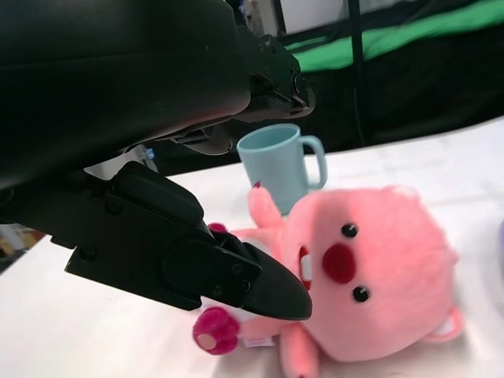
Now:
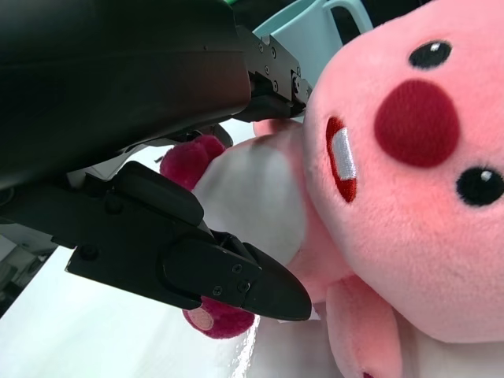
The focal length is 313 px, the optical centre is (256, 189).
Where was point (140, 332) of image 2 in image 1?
[116, 347]
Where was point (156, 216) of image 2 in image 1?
on the gripper
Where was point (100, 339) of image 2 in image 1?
[71, 353]
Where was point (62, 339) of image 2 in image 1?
[22, 353]
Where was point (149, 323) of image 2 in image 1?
[124, 340]
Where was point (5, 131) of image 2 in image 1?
on the gripper
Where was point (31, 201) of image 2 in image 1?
on the gripper
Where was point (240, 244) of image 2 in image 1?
on the gripper
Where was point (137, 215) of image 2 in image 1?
on the gripper
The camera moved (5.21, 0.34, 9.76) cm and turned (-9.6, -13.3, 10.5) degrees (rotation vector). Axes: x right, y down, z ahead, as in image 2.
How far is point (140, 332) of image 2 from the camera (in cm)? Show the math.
In image 1: (116, 347)
Lens distortion: small
With the camera's turn undone = (116, 347) rotated by (9.6, 13.3, -10.5) degrees = (224, 292)
Parallax in x = 224 - 140 = 84 px
Pixels from centre = 224 - 256 = -32 px
Depth = (focal length * move right - pixels from centre * move ahead) / parallax = (313 * 5.21 - (-32) * 9.76) / 84 = (1630.73 - (-312.32)) / 84 = 1943.05 / 84 = 23.1 cm
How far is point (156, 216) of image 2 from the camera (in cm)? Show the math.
In image 1: it moves with the camera, so can't triangulate
Depth ≈ 8.4 cm
